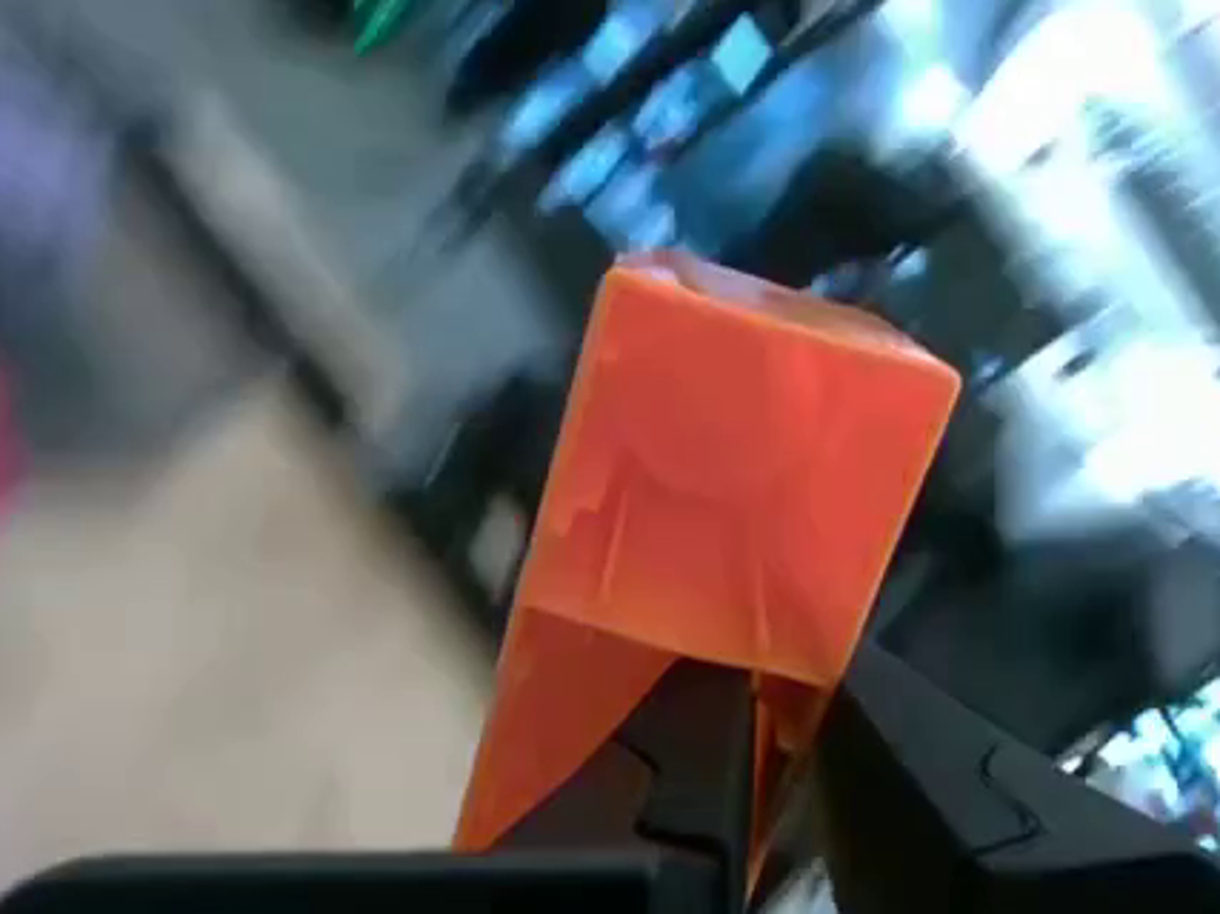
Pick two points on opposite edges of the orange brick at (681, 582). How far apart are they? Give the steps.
Physical size ≈ 3.3 cm
Edges: (530, 540), (861, 632)
Size in pixels = √((861 − 530)² + (632 − 540)²) = 344 px
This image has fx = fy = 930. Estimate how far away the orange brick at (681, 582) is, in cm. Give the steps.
Distance = focal length × physical size / size in pixels = 930 × 3.3 / 344 = 8.9 cm
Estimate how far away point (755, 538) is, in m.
0.09
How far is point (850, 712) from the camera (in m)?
0.08
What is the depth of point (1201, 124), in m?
3.61
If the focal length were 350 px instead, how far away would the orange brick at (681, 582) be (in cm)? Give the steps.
Distance = focal length × physical size / size in pixels = 350 × 3.3 / 344 = 3.4 cm
